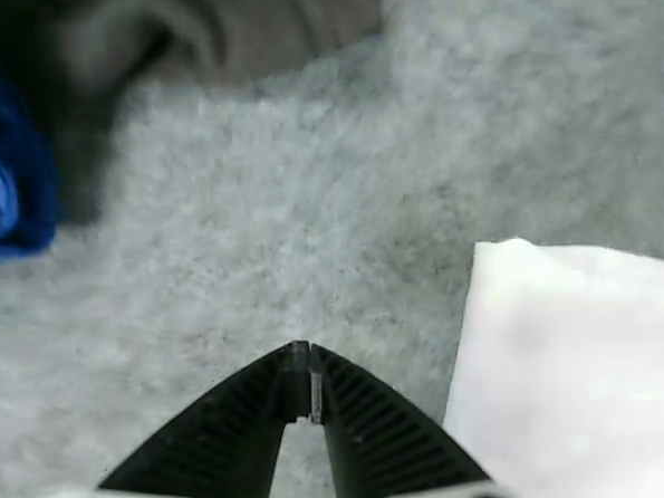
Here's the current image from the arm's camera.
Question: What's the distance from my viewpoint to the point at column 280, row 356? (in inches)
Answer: 4.6 in

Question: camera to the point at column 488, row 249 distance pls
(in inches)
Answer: 5.8 in

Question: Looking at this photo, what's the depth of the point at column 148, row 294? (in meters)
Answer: 0.152 m

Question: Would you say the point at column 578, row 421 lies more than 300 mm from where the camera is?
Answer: nope

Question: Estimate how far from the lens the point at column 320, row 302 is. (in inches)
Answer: 6.0 in

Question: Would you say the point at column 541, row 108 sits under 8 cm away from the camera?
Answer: nope

